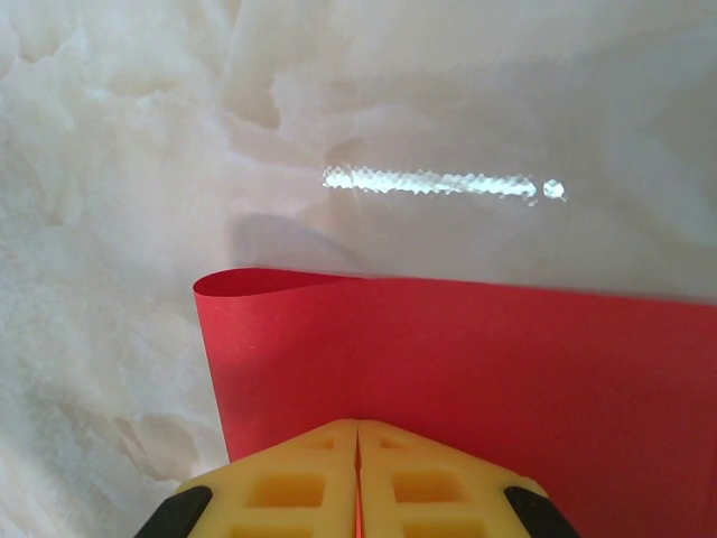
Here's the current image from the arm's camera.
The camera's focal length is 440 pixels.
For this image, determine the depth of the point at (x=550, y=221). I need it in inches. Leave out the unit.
2.5
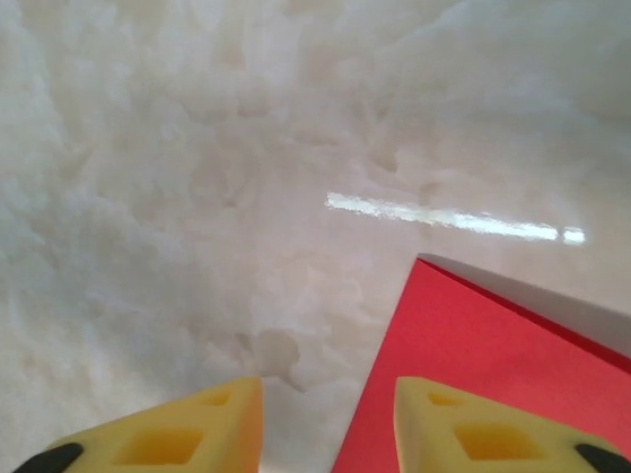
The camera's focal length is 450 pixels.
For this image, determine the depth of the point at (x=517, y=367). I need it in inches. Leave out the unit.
5.9
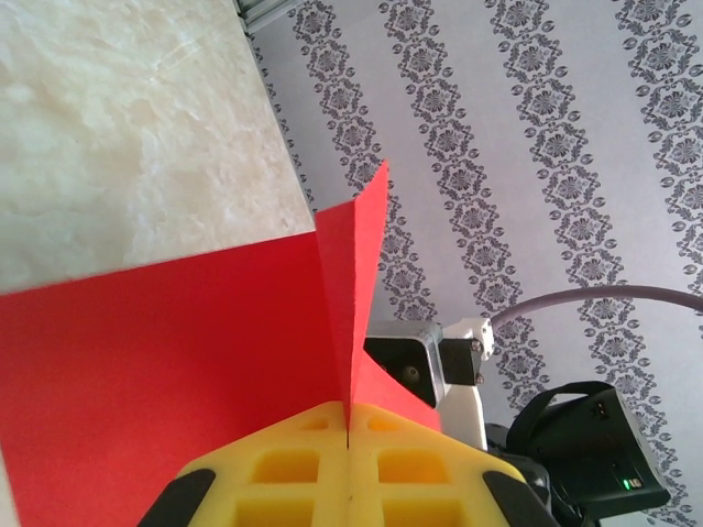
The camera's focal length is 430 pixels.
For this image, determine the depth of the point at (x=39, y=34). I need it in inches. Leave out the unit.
11.9
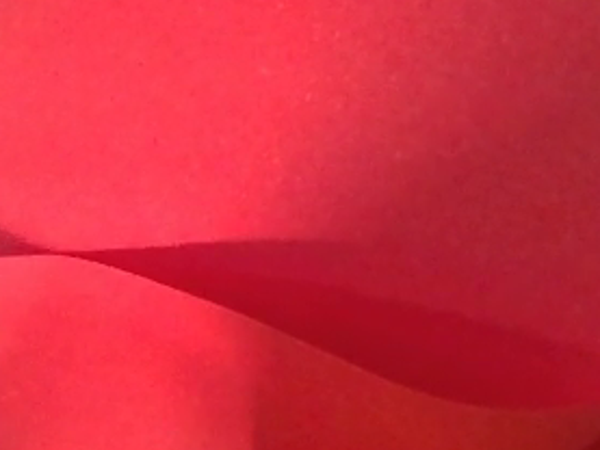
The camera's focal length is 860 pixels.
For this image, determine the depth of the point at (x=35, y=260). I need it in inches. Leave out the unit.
4.2
